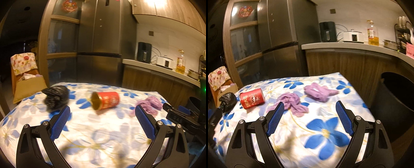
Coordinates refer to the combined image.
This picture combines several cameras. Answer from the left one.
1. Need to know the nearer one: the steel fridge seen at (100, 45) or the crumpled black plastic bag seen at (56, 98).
Of the steel fridge seen at (100, 45) and the crumpled black plastic bag seen at (56, 98), nearest the camera position is the crumpled black plastic bag.
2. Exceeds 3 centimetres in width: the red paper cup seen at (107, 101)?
Yes.
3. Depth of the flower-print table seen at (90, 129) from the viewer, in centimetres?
Along the camera's viewing axis, the flower-print table seen at (90, 129) is 18.2 centimetres out.
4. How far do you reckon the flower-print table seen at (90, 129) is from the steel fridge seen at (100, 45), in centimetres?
The straight-line distance between the flower-print table seen at (90, 129) and the steel fridge seen at (100, 45) is 89.0 centimetres.
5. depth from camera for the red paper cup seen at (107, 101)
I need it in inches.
From the lens, the red paper cup seen at (107, 101) is about 9.2 inches away.
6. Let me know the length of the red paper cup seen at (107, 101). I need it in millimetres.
End to end, the red paper cup seen at (107, 101) spans about 102 millimetres.
